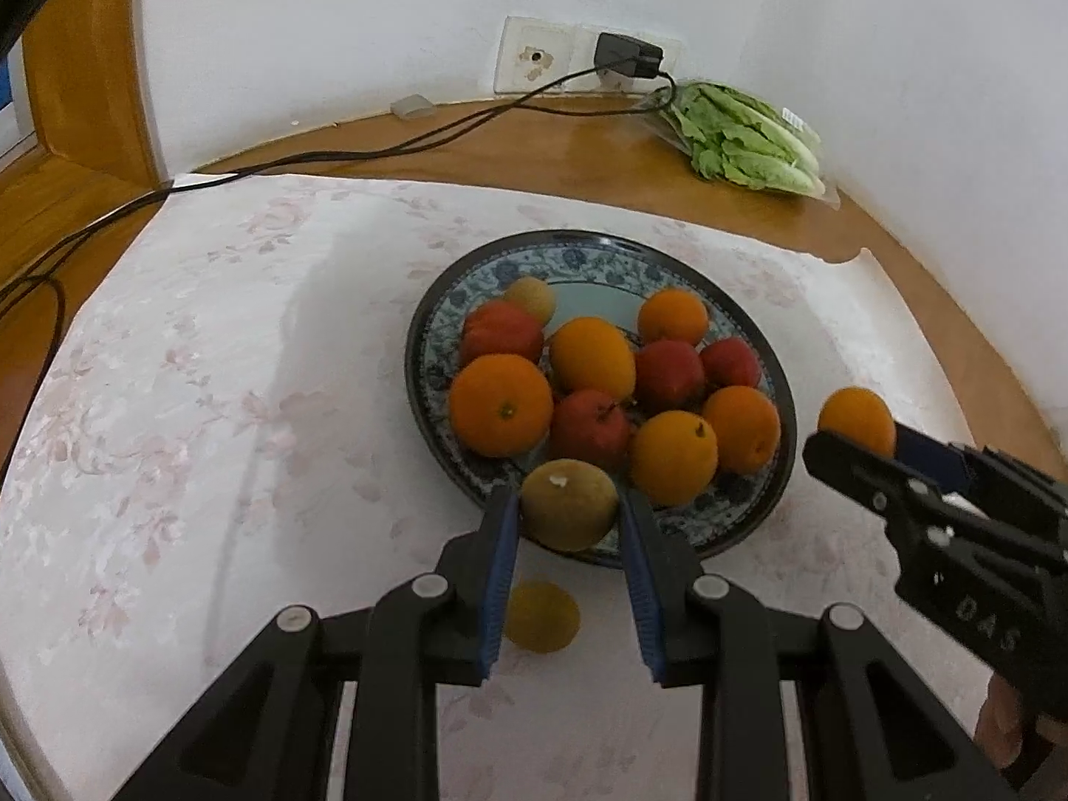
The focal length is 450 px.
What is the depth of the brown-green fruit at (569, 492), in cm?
12.7
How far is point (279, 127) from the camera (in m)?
0.285
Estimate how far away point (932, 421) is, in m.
0.251
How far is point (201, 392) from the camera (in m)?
0.150
